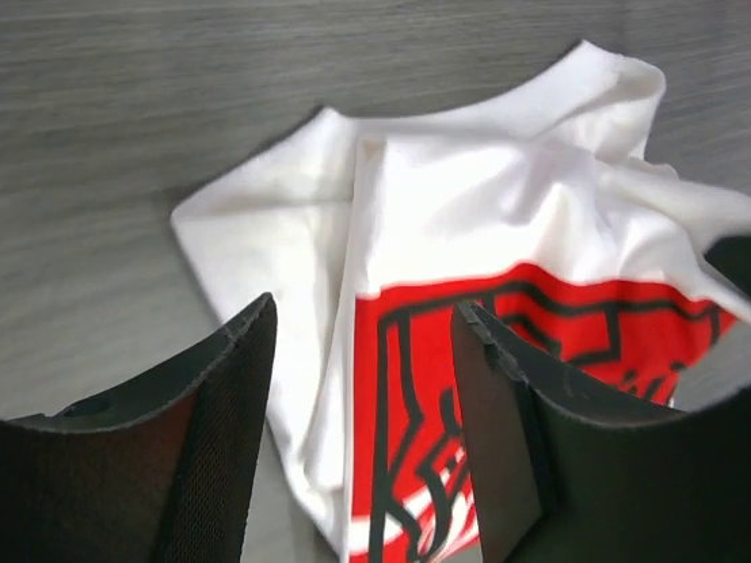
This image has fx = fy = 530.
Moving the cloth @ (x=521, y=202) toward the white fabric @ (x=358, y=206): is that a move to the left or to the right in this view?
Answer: left
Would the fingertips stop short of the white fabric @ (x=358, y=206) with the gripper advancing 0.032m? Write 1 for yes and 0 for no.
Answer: 1
